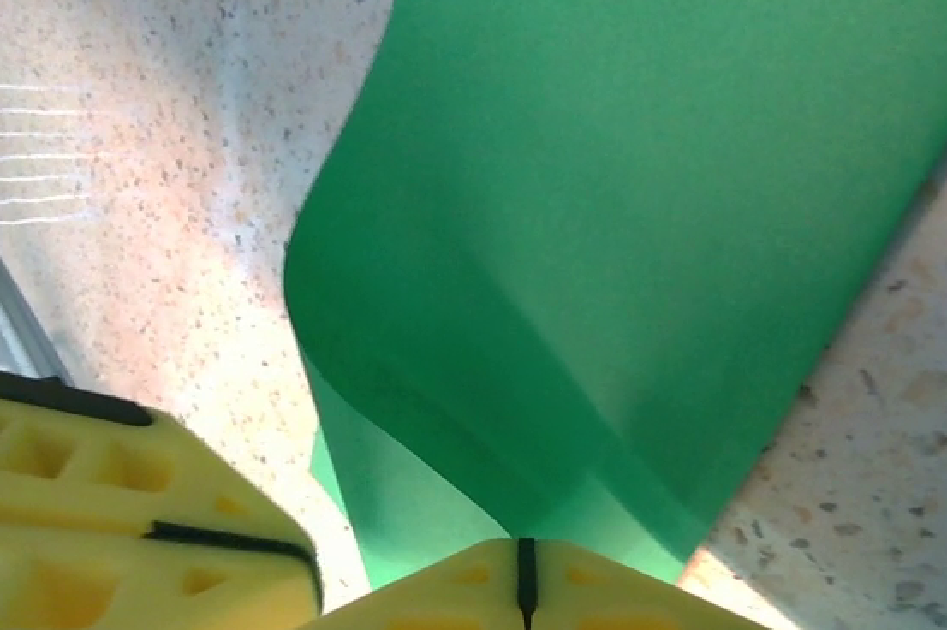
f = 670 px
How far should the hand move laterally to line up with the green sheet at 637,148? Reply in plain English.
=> Taken left-right from the claw, the green sheet at 637,148 is located 0.6 in right.
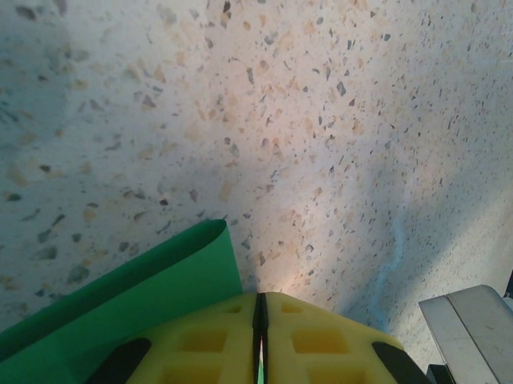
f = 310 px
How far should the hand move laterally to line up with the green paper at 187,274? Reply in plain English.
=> Taken left-right from the claw, the green paper at 187,274 is located 0.7 in left.
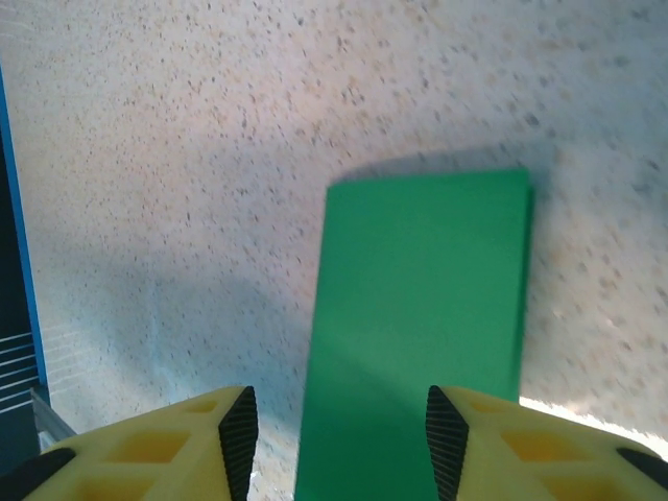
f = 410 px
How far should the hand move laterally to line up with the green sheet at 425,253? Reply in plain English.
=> Taken left-right from the claw, the green sheet at 425,253 is located 1.3 in right.
